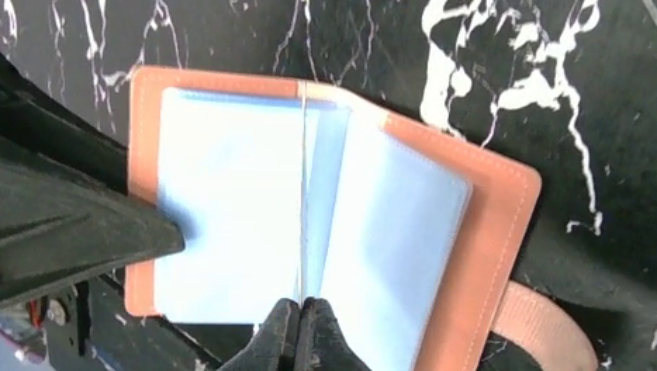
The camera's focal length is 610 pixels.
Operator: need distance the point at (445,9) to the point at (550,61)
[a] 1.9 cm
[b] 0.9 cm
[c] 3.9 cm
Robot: c
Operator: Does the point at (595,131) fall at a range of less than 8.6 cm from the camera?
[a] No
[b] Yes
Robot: a
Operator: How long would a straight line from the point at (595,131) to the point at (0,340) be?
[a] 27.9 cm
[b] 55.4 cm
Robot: b
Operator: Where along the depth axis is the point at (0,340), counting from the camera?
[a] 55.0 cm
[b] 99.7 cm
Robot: a
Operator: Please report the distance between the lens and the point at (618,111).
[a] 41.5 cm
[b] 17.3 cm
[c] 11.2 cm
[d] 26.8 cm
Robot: b
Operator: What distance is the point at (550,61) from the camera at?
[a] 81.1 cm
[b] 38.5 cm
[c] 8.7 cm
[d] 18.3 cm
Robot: d
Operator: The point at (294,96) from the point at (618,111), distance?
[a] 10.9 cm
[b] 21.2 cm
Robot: a
